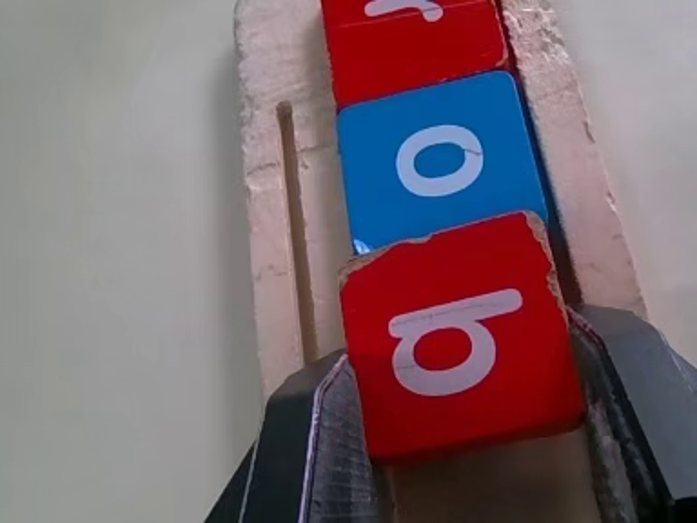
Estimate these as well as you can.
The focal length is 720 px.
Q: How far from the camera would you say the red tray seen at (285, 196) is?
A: There isn't a red tray in this view.
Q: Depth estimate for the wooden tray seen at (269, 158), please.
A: 13.0 centimetres
